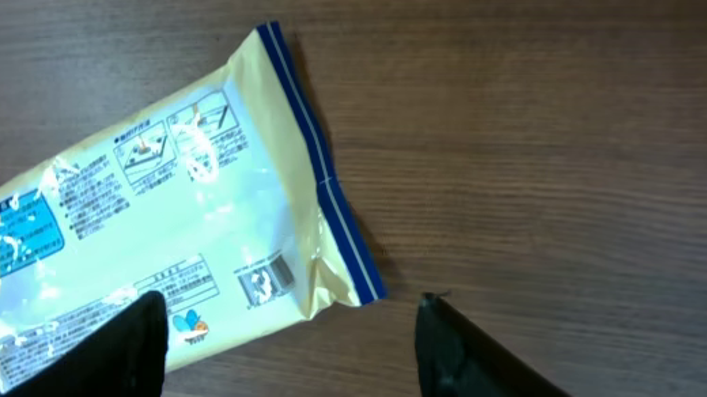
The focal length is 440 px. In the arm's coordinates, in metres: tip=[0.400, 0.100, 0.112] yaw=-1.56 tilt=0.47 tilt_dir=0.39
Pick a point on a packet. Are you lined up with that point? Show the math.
Packet: at (188, 207)
Where the gripper would land: (336, 228)
Error right in the picture ≈ -0.067 m
Error up in the picture ≈ 0.009 m
Picture right, in the arm's axes = (cos(yaw), sin(yaw)) = (cos(-1.56), sin(-1.56)) = (0.011, -1.000)
Picture up, in the arm's axes = (-sin(yaw), cos(yaw)) = (1.000, 0.011)
Move = error right × picture right + error up × picture up = -0.067 × (0.011, -1.000) + 0.009 × (1.000, 0.011) = (0.008, 0.067) m
New position = tip + move = (0.400, 0.100) + (0.008, 0.067) = (0.408, 0.167) m
Distance to move = √(0.008² + 0.067²) = 0.067 m
Lined up (within 0.02 m)? 0.067 ≥ 0.02, so no
